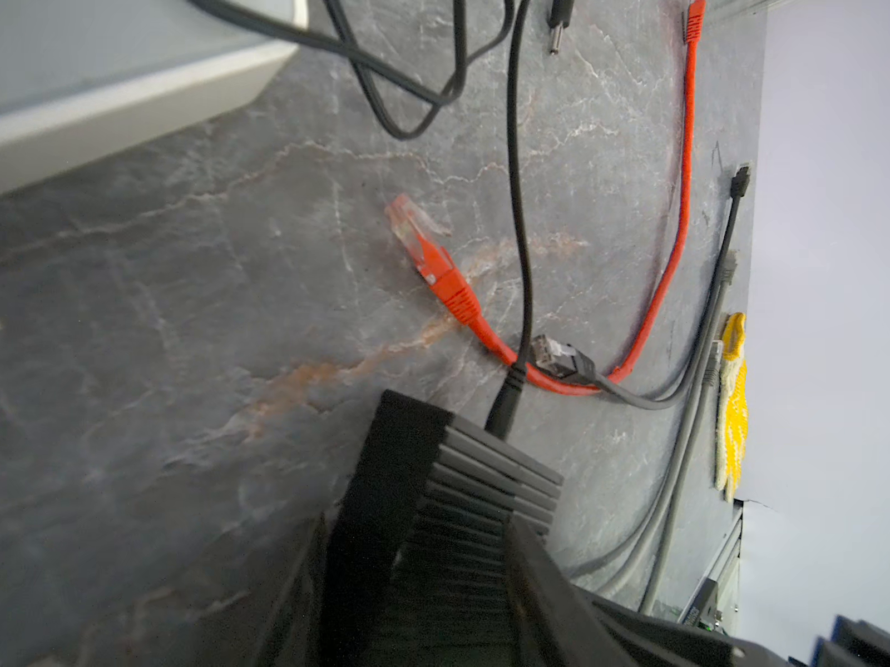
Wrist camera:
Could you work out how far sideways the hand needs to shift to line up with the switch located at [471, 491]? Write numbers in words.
right by two centimetres

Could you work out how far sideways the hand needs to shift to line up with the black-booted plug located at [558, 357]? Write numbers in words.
right by seven centimetres

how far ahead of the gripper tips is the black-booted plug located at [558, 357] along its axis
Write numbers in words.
seven centimetres

